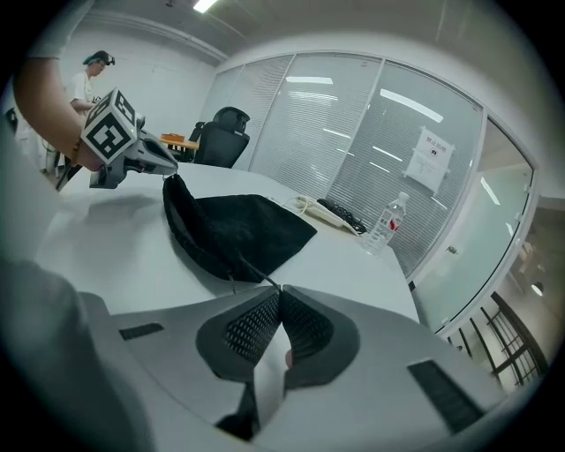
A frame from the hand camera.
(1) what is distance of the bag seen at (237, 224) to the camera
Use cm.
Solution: Approx. 25.9cm.
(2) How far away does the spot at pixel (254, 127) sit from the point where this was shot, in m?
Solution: Approx. 1.529m.
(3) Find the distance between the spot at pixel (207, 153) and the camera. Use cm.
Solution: Approx. 81.2cm.
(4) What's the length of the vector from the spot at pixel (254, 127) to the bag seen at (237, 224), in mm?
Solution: Approx. 1810mm.
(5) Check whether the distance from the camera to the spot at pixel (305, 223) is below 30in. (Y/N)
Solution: Y.
